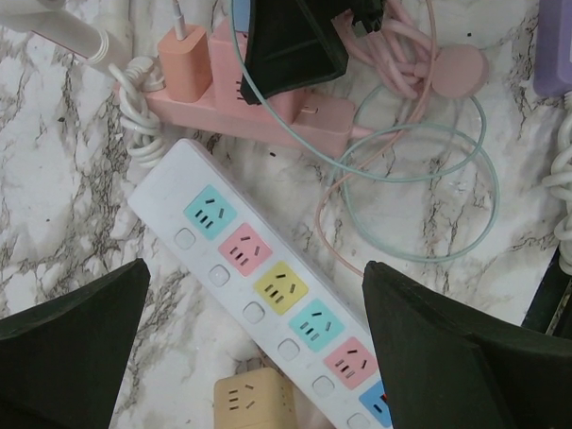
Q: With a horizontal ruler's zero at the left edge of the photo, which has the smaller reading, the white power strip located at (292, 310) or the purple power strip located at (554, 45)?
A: the white power strip
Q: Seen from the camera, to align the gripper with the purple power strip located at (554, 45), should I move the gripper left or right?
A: right
